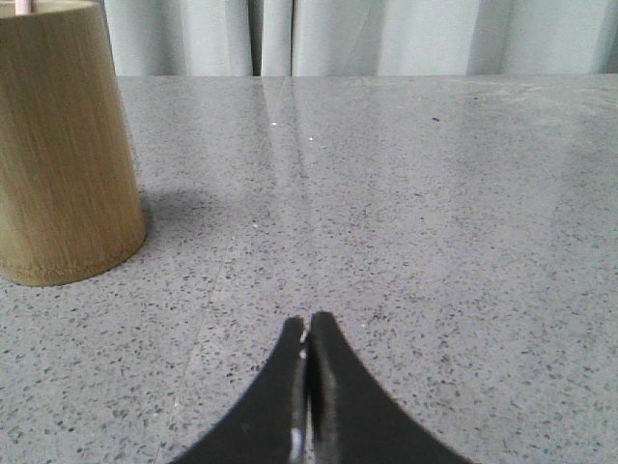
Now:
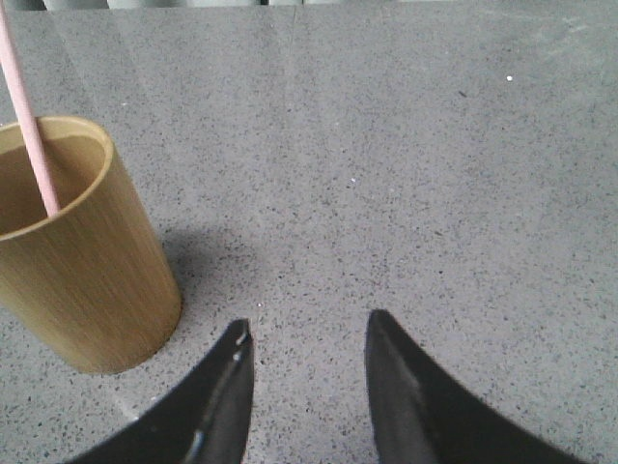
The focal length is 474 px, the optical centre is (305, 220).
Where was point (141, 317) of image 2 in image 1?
[98, 204]
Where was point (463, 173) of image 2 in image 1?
[439, 160]
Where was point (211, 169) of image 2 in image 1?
[193, 157]
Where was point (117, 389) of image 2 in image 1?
[57, 296]
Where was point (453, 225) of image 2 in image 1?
[432, 190]
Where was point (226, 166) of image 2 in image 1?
[208, 155]
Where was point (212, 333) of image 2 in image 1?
[175, 256]
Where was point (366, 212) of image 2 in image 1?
[345, 182]
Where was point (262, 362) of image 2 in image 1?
[228, 277]
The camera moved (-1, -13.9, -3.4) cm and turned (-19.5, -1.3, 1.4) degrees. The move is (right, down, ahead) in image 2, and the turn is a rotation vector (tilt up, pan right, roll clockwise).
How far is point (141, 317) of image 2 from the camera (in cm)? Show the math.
In image 1: (98, 204)
Lens distortion: small
Corrected for the turn = (98, 204) rotated by (19.5, 1.3, -1.4) degrees = (94, 40)
Shift in y = 40 - 317 = -277 px
Pixels from centre = 40 - 220 = -180 px
Depth = (focal length * move down - pixels from centre * move ahead) / shift = (474 * (-13.9) - (-180) * (-3.4)) / (-277) = (-6588.6 - 612) / (-277) = -7200.6 / (-277) = 26.0 cm
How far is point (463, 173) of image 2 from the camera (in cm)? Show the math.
In image 1: (439, 160)
Lens distortion: small
Corrected for the turn = (439, 160) rotated by (19.5, 1.3, -1.4) degrees = (463, -24)
Shift in y = -24 - 173 = -197 px
Pixels from centre = -24 - 220 = -244 px
Depth = (focal length * move down - pixels from centre * move ahead) / shift = (474 * (-13.9) - (-244) * (-3.4)) / (-197) = (-6588.6 - 829.6) / (-197) = -7418.2 / (-197) = 37.7 cm
